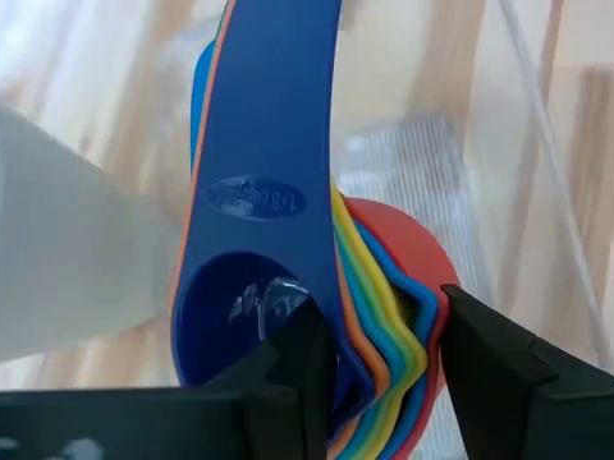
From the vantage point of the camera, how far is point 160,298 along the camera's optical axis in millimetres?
283

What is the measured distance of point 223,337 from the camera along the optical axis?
0.367 feet

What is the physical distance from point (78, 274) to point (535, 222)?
255mm

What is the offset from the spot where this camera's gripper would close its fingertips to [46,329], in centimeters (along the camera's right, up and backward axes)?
(-14.1, -2.6, -9.5)

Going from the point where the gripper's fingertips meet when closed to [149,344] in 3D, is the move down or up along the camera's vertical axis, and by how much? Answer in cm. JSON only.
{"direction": "down", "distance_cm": 6.0}

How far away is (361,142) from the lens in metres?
0.293

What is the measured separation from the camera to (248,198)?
95mm

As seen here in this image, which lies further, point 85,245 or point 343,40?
point 343,40

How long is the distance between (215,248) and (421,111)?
0.231 metres

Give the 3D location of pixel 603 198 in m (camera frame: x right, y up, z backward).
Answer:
(0.184, 0.020, -0.239)

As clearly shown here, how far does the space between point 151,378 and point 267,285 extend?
0.221 metres

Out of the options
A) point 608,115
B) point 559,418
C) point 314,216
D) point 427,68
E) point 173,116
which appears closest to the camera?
point 559,418

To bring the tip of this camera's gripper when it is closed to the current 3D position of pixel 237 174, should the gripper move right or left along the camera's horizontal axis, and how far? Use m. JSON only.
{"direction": "left", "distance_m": 0.037}

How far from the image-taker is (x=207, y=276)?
10.2 centimetres

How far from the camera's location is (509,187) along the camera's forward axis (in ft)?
0.843

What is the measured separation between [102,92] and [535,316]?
1.239ft

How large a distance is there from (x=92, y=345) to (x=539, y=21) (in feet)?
1.297

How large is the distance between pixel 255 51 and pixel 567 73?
262mm

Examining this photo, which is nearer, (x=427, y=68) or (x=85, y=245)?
(x=85, y=245)

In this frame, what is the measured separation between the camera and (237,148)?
0.317 feet

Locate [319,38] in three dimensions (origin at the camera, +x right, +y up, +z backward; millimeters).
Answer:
(3, 42, -90)

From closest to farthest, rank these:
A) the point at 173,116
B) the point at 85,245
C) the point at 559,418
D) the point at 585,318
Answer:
the point at 559,418 → the point at 85,245 → the point at 585,318 → the point at 173,116

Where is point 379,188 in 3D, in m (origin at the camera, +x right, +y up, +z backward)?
(0.050, 0.028, -0.280)

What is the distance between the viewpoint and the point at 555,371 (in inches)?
2.29

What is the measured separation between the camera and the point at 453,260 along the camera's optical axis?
25.5 centimetres

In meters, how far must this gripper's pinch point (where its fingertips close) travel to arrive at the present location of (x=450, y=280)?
0.024

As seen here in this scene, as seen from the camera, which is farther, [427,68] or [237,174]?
[427,68]
